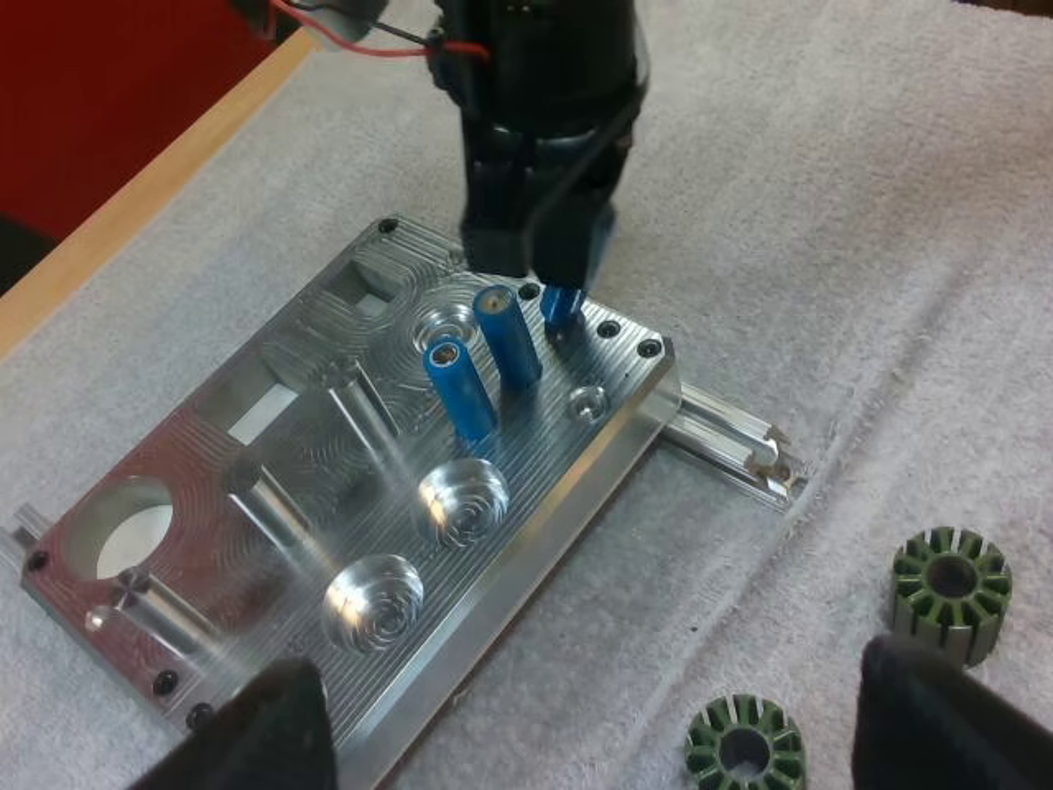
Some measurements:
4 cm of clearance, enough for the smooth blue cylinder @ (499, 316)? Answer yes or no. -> Yes
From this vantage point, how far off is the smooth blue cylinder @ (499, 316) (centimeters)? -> The picture puts the smooth blue cylinder @ (499, 316) at a depth of 39.5 cm.
